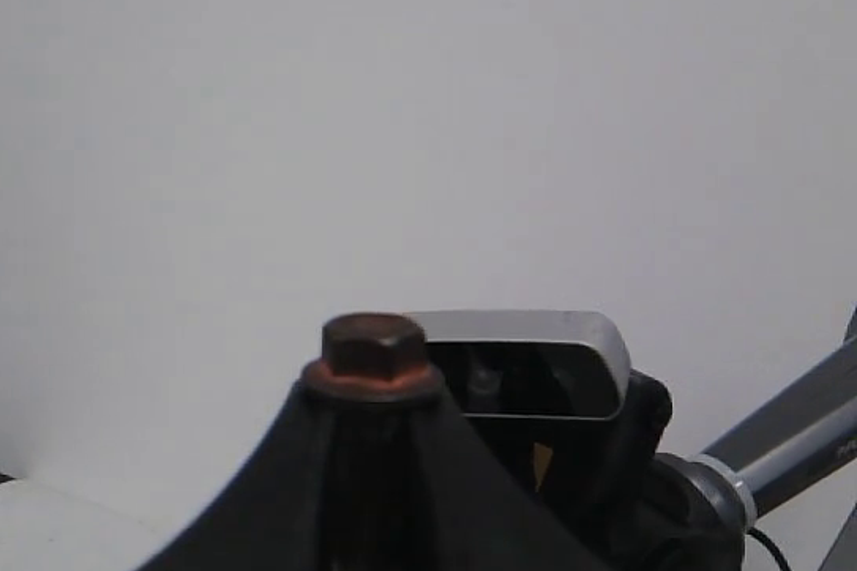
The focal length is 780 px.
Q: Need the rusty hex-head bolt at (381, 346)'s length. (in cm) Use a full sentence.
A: The estimate for the length of the rusty hex-head bolt at (381, 346) is 1.4 cm.
